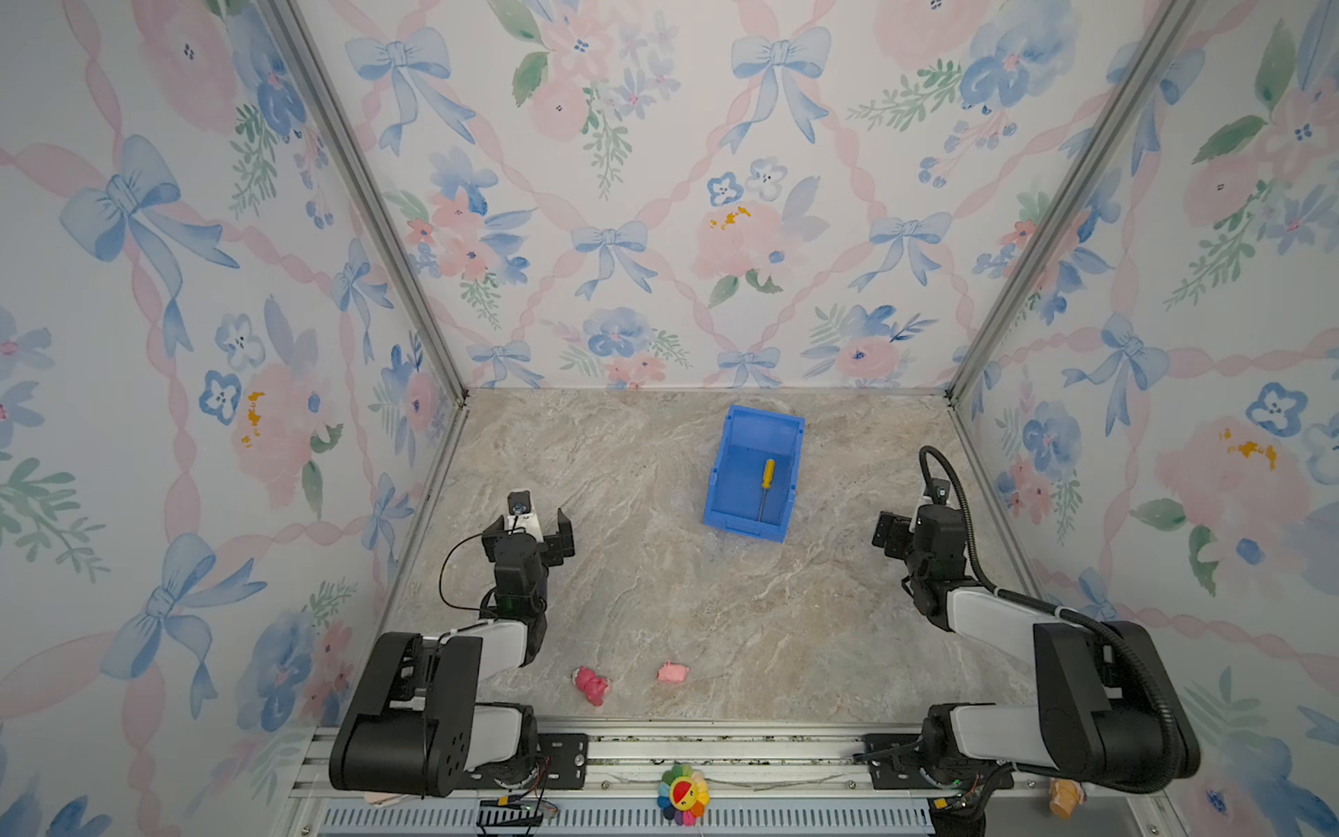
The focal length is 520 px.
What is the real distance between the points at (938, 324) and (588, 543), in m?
0.862
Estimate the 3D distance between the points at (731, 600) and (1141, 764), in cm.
56.4
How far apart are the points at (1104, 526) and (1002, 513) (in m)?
0.242
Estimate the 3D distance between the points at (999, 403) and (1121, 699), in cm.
76.8
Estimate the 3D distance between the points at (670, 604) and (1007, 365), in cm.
84.4
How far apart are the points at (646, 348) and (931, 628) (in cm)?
78.2
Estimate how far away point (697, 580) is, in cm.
93.5
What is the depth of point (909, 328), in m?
1.128
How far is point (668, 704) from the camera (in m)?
0.808
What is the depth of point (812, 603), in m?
0.911
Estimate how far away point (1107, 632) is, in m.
0.458
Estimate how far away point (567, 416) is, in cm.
118.2
